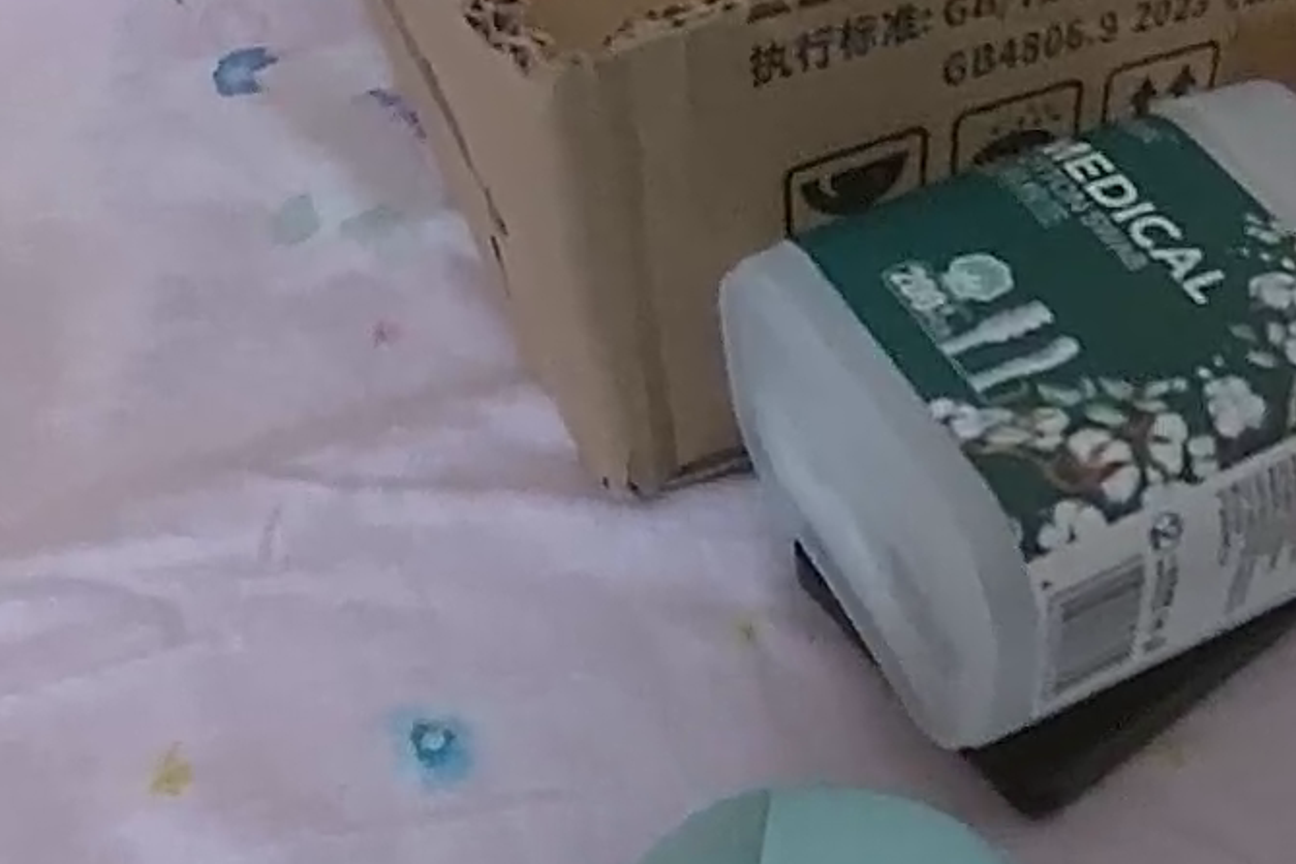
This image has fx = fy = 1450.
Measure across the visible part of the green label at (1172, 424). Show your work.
True size: about 6.2 cm
Edges: (1028, 152), (1267, 604)
Size in the image = sqrt((1267 - 1028)^2 + (604 - 152)^2) = 511 px
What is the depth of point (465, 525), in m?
0.203
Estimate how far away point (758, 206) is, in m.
0.171
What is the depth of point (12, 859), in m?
0.170
